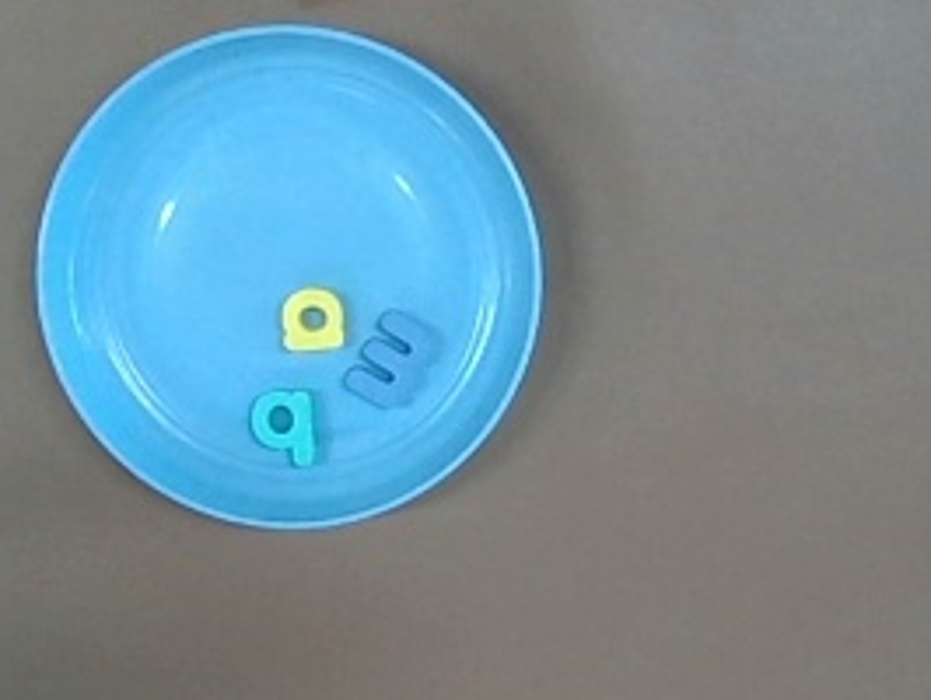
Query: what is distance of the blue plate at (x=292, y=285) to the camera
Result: 55.1 cm
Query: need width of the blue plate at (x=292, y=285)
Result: 19.7 cm
